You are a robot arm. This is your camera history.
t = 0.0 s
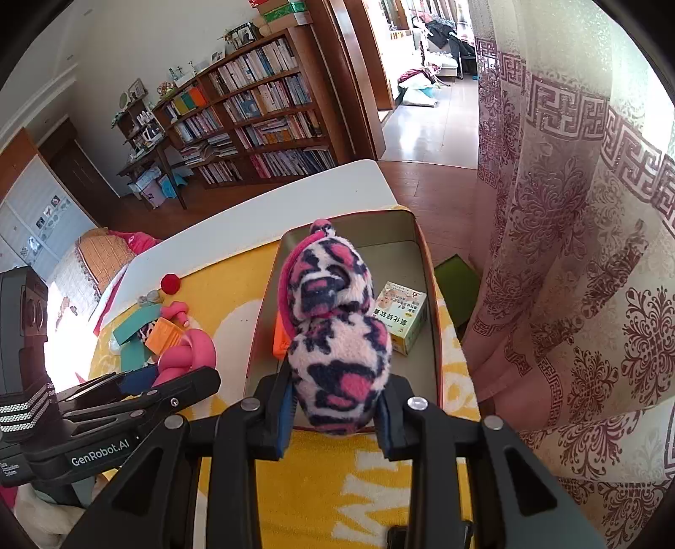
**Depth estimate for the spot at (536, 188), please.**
17.9 cm

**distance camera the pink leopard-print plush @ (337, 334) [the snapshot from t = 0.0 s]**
9.1 cm

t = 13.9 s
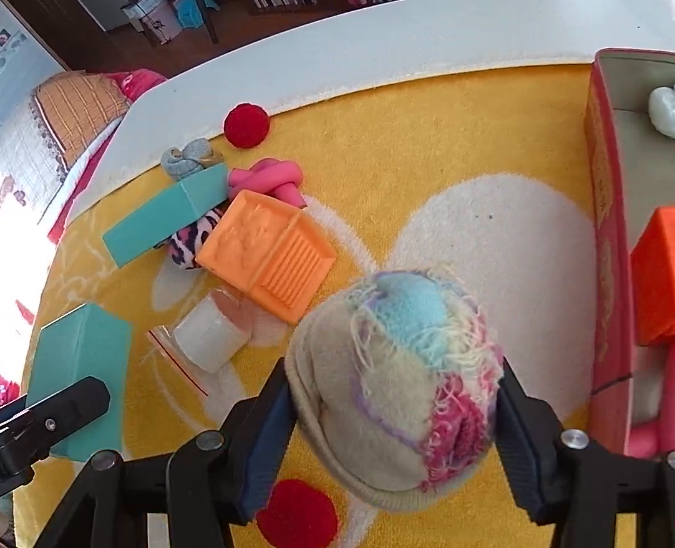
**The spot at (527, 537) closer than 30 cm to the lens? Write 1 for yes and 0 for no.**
1

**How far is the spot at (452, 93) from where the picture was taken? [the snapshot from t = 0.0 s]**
234.9 cm

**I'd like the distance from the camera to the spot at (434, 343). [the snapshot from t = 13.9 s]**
7.9 cm

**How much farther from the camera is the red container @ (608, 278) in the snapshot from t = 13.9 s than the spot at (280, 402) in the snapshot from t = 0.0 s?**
6.5 cm

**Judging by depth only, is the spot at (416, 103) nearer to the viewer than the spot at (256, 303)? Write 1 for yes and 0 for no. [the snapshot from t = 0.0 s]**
0

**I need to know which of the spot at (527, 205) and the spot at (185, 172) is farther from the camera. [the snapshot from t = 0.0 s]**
The spot at (185, 172)

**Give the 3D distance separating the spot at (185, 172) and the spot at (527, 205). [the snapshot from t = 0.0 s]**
340.3 cm

